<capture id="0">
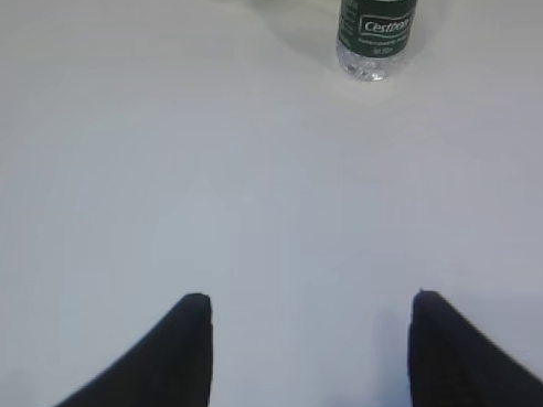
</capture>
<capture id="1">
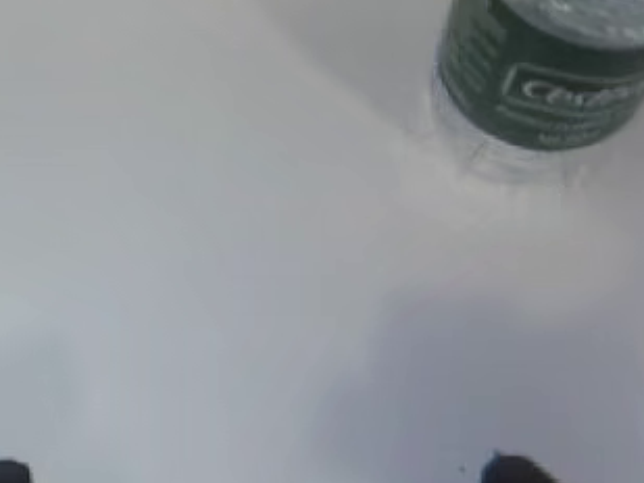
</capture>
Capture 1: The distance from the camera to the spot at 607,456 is twenty-nine centimetres.
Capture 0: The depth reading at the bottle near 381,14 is forty centimetres.
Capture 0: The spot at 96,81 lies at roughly forty-seven centimetres from the camera.
